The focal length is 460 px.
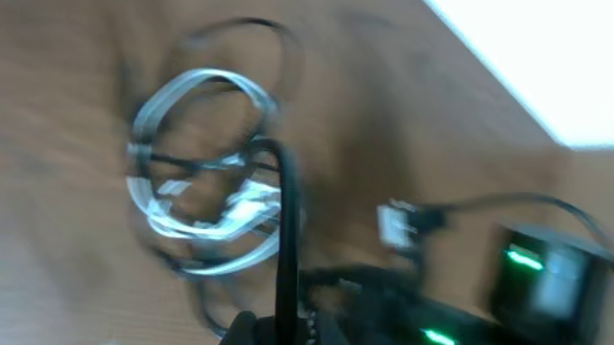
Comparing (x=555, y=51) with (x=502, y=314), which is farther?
(x=555, y=51)

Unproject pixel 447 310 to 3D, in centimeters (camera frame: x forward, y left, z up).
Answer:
(32.2, -9.7, -9.6)

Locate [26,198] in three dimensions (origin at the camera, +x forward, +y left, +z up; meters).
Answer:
(0.288, 0.182, -0.017)

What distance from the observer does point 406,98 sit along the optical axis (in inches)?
23.87

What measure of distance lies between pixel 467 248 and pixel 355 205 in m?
0.296

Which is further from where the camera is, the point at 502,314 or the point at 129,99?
the point at 129,99

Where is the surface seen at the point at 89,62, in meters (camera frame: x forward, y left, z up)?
(0.315, 0.152, 0.077)

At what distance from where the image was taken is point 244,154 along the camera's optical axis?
0.414 meters

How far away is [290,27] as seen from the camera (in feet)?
1.489

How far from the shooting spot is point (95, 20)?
1.042ft

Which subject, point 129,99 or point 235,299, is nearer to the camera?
point 129,99

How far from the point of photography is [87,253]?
316 millimetres

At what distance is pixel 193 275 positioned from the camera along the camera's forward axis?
1.244ft

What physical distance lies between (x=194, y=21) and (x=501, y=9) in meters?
0.418

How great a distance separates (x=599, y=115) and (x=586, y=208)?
0.176 m

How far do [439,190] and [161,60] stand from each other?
45.3cm

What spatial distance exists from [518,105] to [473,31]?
0.281 metres

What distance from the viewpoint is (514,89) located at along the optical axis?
81.5cm

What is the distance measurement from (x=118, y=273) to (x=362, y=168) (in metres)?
0.303

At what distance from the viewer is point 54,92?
0.299m

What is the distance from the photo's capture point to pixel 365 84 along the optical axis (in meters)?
0.543

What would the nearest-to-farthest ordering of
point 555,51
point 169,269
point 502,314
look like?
point 502,314, point 169,269, point 555,51

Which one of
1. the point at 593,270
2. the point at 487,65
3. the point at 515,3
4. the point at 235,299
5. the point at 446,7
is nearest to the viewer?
the point at 593,270
